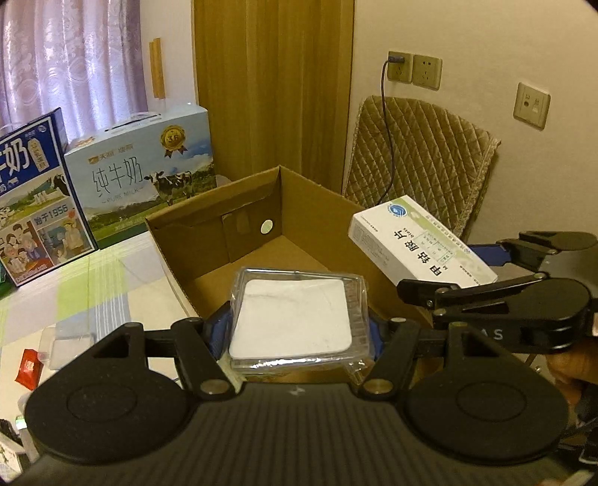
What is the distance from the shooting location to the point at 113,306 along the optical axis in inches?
13.64

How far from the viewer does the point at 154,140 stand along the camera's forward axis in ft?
1.358

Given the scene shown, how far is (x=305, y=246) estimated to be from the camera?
446mm

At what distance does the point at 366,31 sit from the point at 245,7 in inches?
15.09

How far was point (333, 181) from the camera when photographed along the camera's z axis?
989mm

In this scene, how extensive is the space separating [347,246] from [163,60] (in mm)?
825

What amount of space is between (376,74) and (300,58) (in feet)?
0.786

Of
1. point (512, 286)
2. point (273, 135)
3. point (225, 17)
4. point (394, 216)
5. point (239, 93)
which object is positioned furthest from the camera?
point (273, 135)

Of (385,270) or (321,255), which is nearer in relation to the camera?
(385,270)

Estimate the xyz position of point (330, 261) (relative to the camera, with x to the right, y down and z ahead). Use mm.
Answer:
(49, 33, 410)

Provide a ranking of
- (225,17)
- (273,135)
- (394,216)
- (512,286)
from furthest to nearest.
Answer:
(273,135) → (225,17) → (394,216) → (512,286)

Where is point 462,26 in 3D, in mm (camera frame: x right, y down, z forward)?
(401, -516, 436)

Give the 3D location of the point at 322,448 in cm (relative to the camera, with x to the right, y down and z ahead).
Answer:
(0.5, 4.0, 4.2)

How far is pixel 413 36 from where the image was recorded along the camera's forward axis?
1.820ft

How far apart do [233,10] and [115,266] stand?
0.596m

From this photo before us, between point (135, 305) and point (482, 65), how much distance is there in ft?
2.796

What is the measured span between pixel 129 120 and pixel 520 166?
85.6 cm

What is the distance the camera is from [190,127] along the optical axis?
44.1cm

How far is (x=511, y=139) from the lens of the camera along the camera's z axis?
482 millimetres

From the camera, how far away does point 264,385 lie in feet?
0.200

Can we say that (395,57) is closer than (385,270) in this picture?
No

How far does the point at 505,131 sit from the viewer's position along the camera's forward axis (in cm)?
48.8

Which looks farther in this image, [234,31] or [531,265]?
[234,31]
